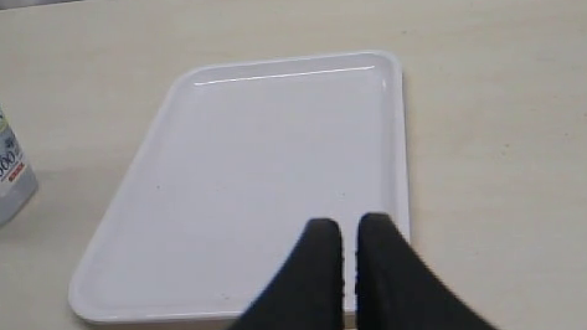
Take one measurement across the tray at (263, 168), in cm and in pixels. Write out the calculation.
True span ≈ 19.6 cm
Edge pixels: (118, 190), (408, 188)
Apparent span = sqrt((408 - 118)^2 + (190 - 188)^2) = 290 px
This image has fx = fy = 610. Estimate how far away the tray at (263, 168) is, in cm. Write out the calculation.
Distance from the camera = focal length * true span / apparent span = 610 * 19.6 / 290 = 41.2 cm
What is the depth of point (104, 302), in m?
0.354
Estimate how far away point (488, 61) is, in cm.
51.2
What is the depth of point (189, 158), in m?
0.454
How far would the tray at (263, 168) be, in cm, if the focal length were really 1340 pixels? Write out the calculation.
Distance from the camera = focal length * true span / apparent span = 1340 * 19.6 / 290 = 90.6 cm
